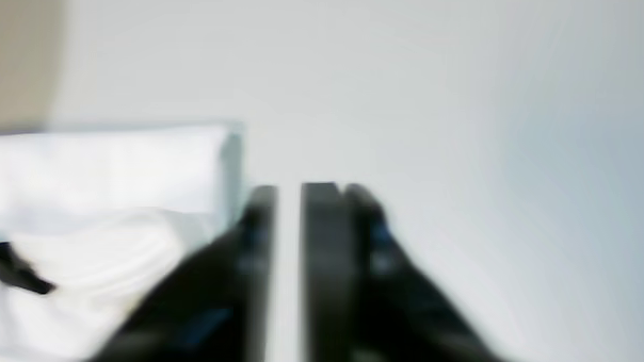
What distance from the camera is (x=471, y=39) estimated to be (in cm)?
30.7

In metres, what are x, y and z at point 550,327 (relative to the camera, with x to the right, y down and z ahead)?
(0.097, 0.062, 0.241)

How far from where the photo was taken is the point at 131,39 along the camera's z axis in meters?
0.330

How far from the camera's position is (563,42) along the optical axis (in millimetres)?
300

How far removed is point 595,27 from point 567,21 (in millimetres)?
14

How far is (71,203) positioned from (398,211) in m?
0.153

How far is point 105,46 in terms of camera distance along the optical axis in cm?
33.1

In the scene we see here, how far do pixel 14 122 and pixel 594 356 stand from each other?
0.308m

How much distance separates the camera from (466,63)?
30.1cm

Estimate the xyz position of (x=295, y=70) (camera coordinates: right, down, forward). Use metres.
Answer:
(-0.014, -0.056, 0.310)

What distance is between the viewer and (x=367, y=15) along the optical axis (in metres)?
0.320

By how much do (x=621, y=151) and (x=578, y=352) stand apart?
97mm

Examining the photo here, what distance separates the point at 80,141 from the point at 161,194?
5.0cm

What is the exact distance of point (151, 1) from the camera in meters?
0.341

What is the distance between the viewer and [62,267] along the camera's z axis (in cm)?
24.2

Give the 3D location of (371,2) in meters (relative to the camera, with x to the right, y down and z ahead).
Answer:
(0.026, -0.094, 0.323)

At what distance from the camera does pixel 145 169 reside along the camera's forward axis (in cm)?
27.6

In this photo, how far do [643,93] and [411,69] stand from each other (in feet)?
0.362
